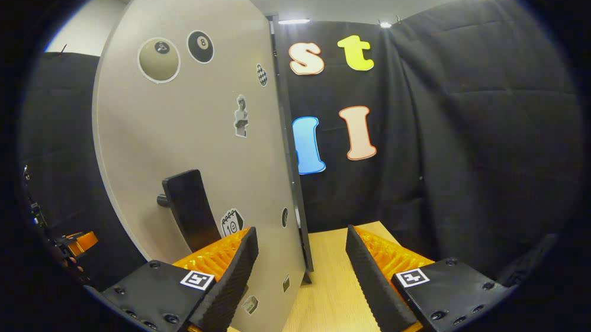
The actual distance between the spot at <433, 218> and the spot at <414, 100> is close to 70.1 cm.
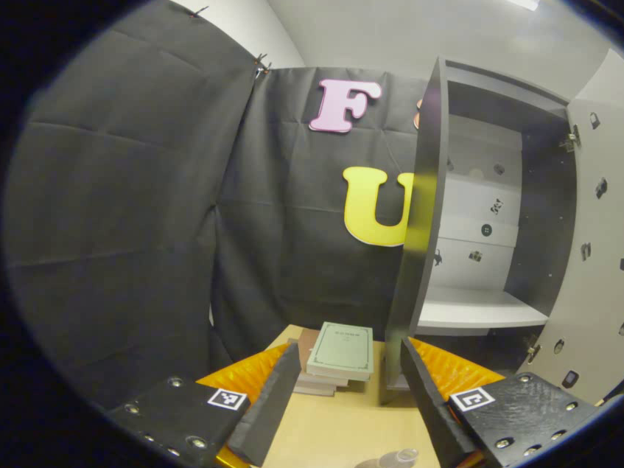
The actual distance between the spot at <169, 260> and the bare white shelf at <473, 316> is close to 91.9 cm.
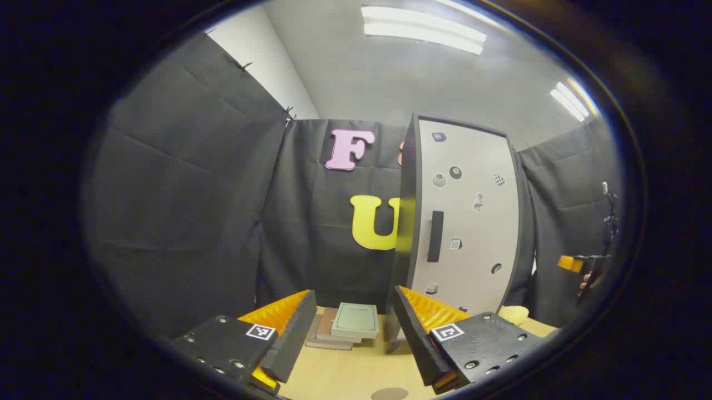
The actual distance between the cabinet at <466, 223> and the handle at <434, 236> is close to 11.4 cm.
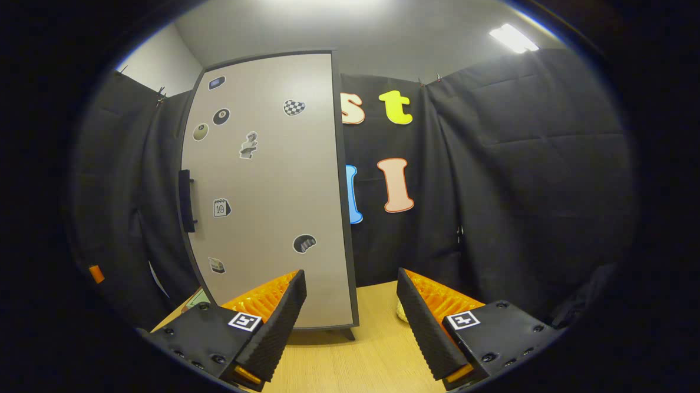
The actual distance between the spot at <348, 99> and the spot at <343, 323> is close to 126.9 cm.
